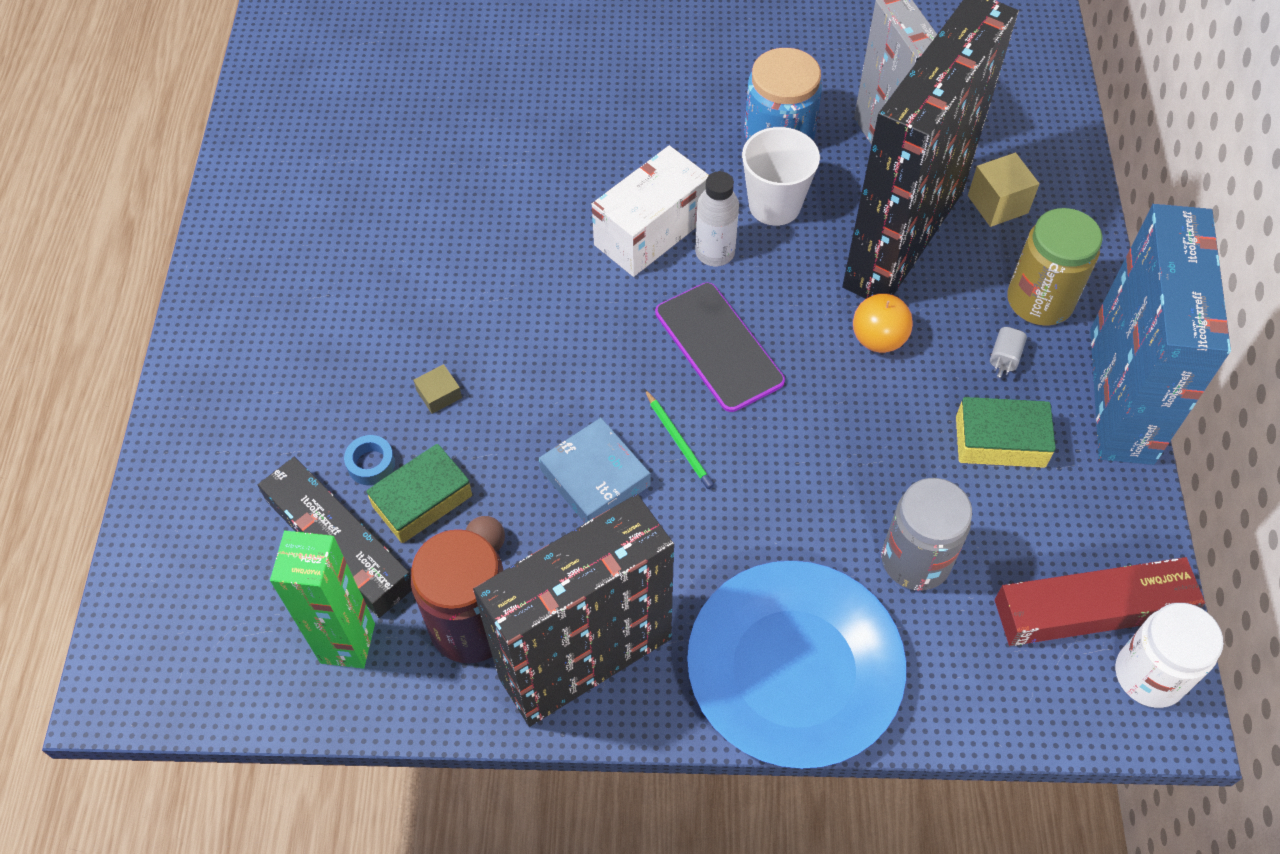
the charger located at (1008,350) camera distance:
140 cm.
d(the box located at (1094,600), the bottle located at (717,220)):
55 cm.
dist point (524,401) to the charger located at (1008,350):
52 cm.
camera depth of the bottle located at (717,220):
142 cm.
depth to point (981,368):
142 cm.
